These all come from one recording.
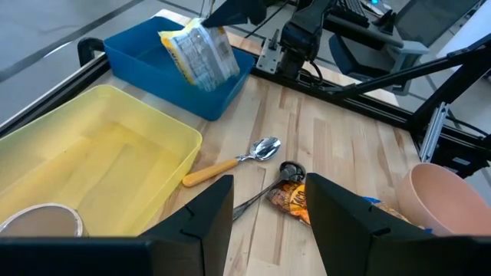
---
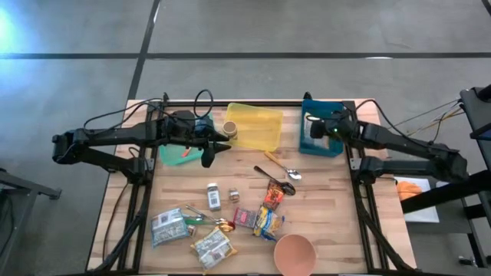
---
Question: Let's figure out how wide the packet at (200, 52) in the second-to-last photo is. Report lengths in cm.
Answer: 10.7 cm

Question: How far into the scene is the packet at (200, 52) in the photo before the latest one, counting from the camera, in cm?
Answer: 42.6 cm

